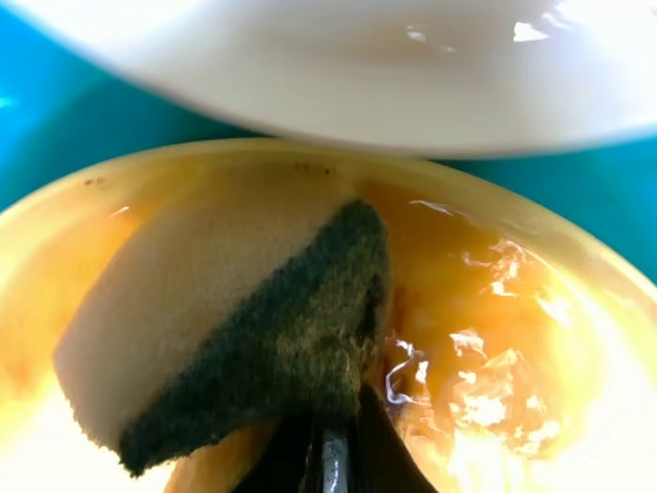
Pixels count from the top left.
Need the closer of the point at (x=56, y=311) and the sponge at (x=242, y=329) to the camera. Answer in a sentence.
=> Looking at the point at (x=56, y=311) and the sponge at (x=242, y=329), what sits nearer the lens is the sponge at (x=242, y=329).
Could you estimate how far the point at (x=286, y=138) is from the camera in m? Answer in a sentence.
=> The camera is separated from the point at (x=286, y=138) by 0.091 m.
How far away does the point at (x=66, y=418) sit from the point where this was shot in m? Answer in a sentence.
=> The camera is separated from the point at (x=66, y=418) by 0.120 m.
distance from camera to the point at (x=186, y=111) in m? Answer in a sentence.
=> Measured from the camera, the point at (x=186, y=111) is 0.091 m away.
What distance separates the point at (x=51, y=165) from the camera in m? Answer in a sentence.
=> The range from the camera to the point at (x=51, y=165) is 0.098 m.
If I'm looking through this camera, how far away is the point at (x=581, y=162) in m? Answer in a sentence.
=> The z-distance from the camera to the point at (x=581, y=162) is 0.086 m.
